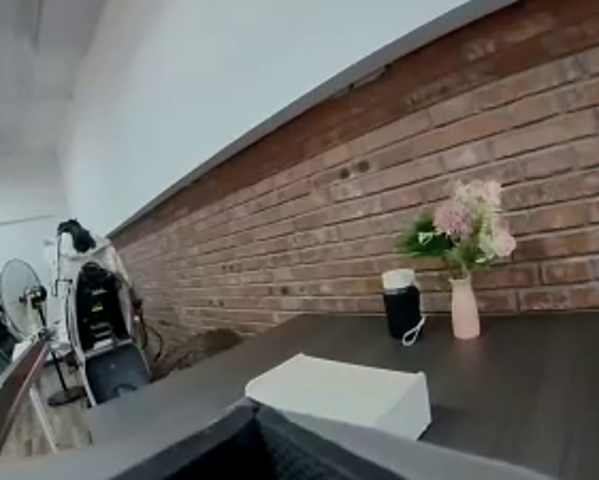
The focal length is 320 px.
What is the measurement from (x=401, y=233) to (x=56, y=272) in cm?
150.5

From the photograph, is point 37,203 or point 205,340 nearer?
point 205,340

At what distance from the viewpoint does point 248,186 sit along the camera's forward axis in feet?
4.194

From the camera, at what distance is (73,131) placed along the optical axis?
2.921 meters

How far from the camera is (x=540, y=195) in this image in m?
0.631

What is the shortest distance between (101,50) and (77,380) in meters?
3.028

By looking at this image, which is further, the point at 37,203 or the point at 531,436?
the point at 37,203

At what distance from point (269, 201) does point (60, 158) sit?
4.216m

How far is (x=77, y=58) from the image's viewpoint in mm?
2305

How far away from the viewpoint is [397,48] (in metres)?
0.686

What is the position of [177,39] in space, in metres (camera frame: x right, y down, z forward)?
(-0.509, -0.887, 1.213)

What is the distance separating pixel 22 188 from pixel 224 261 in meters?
3.930

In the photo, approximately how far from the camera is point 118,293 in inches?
53.84

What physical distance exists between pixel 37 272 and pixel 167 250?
2.909 meters

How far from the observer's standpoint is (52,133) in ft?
11.021

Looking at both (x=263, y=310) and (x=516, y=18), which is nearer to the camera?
(x=516, y=18)

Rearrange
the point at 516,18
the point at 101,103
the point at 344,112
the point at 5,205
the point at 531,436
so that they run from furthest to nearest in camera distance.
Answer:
the point at 5,205, the point at 101,103, the point at 344,112, the point at 516,18, the point at 531,436

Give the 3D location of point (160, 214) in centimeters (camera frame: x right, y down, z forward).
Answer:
(-87.8, -16.8, 191.7)

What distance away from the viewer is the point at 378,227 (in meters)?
0.925

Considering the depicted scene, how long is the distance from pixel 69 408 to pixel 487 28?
3.393 metres

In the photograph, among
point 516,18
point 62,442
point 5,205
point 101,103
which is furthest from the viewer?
point 5,205

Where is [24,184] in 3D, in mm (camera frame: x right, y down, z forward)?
(-3695, -789, 3399)

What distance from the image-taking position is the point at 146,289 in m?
2.383
